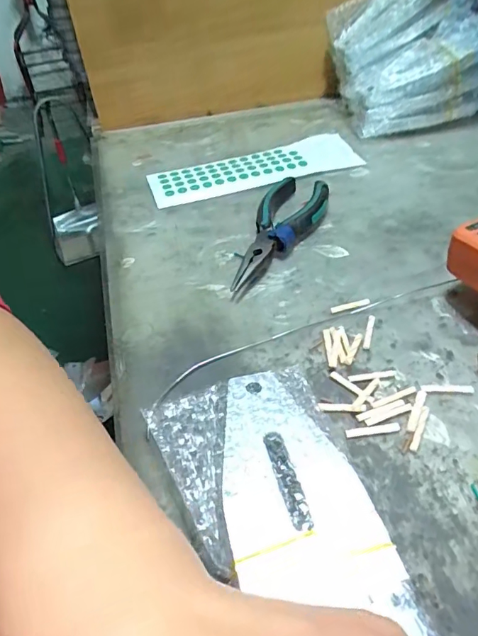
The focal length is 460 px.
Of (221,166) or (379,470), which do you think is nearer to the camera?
(379,470)

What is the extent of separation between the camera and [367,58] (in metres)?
0.545

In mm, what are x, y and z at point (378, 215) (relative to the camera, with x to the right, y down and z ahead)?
(127, -93, 416)

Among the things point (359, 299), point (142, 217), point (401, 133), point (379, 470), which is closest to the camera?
point (379, 470)

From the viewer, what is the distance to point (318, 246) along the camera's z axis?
38.5 cm

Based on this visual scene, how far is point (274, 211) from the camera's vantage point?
1.366 feet

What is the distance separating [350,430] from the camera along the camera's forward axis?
0.857 feet

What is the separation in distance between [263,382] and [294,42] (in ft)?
1.543

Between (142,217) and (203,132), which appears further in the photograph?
(203,132)

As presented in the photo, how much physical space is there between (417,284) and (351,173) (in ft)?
0.578

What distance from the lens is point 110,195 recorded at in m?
0.447

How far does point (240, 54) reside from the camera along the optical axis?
525 millimetres

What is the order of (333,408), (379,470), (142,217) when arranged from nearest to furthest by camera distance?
(379,470) < (333,408) < (142,217)

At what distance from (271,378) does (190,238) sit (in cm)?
17.7

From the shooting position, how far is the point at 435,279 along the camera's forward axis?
1.147 feet

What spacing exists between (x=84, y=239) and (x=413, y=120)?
53.19 inches

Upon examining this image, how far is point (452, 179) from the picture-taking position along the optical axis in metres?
0.454

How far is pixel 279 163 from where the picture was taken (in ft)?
1.578

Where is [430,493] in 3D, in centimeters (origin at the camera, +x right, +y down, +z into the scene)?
(9.8, 9.0, 23.5)

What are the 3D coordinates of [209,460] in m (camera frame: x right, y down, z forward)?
(-0.015, 0.073, 0.235)

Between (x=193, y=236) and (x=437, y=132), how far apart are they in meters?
0.324

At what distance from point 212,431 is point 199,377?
5.1cm

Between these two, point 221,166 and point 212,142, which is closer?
point 221,166
